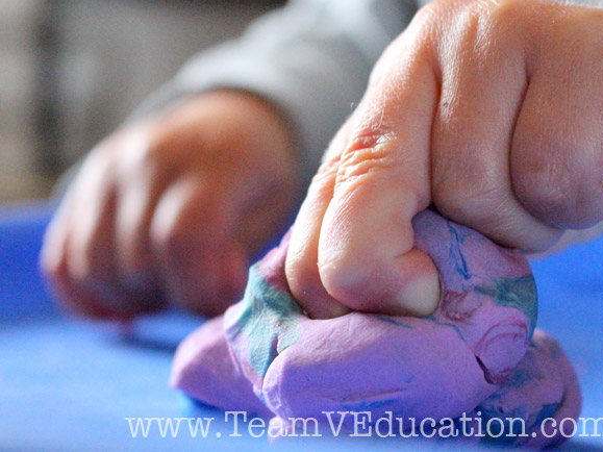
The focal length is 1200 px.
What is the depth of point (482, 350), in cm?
26.6
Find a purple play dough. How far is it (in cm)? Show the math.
Position in the image: (387, 345)
Opposite edges: (175, 360), (553, 342)
Size in the image = sqrt((553 - 175)^2 + (360 - 342)^2) = 378 px
Actual size ≈ 8.5 cm
Distance from the camera = focal length * actual size / size in the image = 1200 * 8.5 / 378 = 27.0 cm
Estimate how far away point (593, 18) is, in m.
0.282
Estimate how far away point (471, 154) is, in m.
0.268
